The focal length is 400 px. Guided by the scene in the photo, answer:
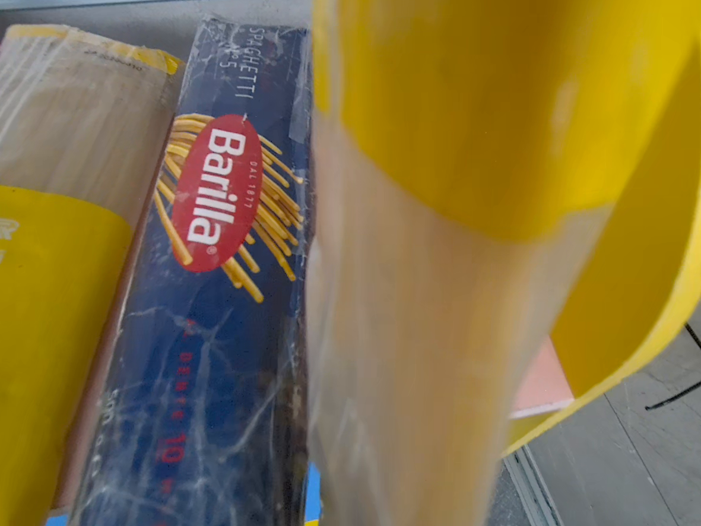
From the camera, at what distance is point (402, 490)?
6.7cm

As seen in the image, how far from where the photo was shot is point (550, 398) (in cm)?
16.4

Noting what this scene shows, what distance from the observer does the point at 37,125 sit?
0.21 m

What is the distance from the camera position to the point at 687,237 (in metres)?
0.10

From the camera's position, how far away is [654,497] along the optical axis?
33.5cm

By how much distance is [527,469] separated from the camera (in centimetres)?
52.8

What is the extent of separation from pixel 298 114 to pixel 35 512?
0.18 meters

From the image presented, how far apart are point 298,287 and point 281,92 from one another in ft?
0.36

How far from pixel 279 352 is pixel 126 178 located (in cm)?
12.8

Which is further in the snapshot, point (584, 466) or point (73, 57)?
point (584, 466)

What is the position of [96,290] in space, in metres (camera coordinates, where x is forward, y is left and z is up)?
(0.183, 0.102, -0.011)

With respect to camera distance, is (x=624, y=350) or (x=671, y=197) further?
(x=624, y=350)

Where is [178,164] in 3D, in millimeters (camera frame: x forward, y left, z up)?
(185, 71, 39)

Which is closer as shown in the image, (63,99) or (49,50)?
(63,99)

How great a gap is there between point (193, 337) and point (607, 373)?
0.494 feet

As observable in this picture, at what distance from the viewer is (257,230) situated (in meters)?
0.17

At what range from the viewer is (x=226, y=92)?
0.21m
